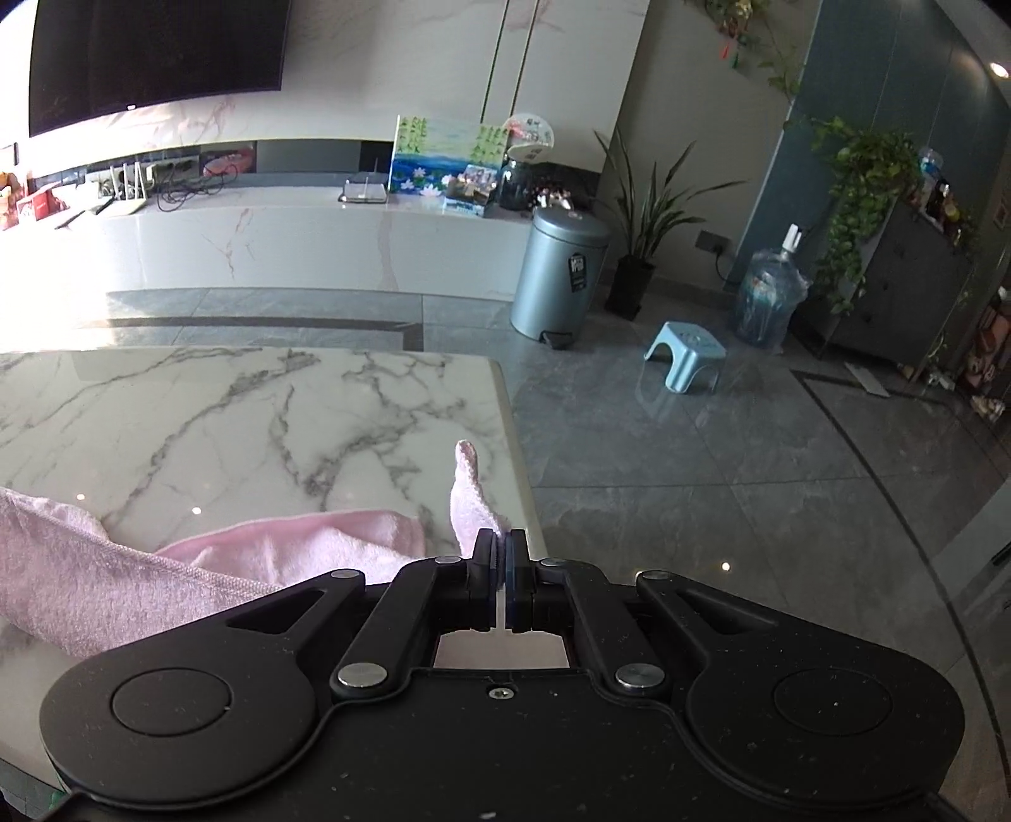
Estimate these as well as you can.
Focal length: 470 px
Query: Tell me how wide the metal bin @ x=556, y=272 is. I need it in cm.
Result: About 25.0 centimeters
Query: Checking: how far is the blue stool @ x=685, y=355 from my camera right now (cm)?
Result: About 143.3 centimeters
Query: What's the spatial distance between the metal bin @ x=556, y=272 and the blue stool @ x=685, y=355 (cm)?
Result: About 49.0 centimeters
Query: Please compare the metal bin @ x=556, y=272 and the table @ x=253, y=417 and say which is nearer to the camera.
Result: The table
